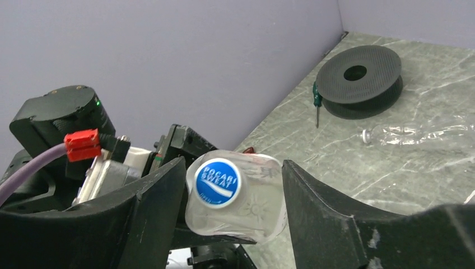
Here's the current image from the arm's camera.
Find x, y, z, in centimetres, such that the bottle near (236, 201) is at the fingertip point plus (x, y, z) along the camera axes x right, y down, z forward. [0.3, 1.9, -1.3]
